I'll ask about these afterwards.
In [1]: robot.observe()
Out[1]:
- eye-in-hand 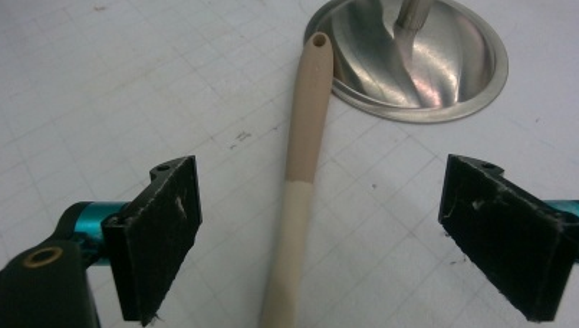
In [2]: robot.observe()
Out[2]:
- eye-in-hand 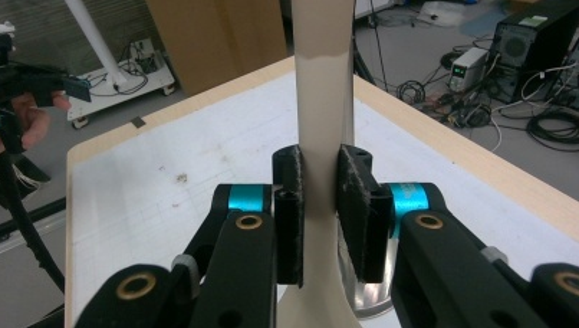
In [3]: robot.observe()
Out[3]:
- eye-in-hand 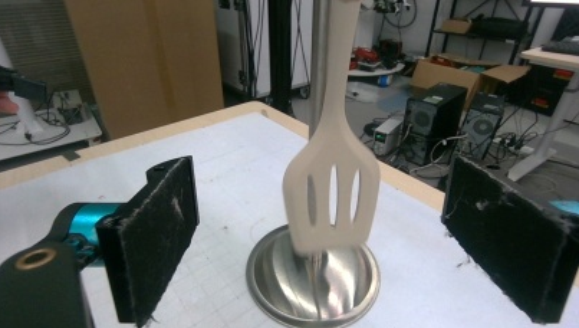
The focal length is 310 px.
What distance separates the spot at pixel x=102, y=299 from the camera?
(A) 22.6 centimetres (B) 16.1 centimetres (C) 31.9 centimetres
(C) 31.9 centimetres
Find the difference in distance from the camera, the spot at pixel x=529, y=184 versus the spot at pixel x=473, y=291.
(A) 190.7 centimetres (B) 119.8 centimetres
(B) 119.8 centimetres
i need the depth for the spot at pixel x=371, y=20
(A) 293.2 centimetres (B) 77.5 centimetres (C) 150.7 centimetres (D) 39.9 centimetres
(A) 293.2 centimetres
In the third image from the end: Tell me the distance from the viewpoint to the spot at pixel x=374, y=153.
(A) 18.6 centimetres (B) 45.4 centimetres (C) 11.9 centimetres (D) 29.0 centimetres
(A) 18.6 centimetres
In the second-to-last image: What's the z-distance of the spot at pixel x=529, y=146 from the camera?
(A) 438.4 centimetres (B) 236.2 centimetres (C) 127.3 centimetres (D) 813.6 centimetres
(C) 127.3 centimetres
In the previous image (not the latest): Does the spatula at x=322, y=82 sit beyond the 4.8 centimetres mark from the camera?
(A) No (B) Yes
(B) Yes
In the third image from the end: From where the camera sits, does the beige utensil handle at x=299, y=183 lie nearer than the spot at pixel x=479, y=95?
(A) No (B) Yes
(B) Yes
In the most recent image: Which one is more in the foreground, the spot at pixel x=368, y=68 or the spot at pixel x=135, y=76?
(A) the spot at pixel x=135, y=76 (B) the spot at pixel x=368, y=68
(A) the spot at pixel x=135, y=76
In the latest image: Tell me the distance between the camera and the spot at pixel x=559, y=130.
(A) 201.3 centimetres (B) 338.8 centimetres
(A) 201.3 centimetres
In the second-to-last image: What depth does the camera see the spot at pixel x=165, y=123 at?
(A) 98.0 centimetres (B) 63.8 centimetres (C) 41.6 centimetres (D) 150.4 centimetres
(B) 63.8 centimetres
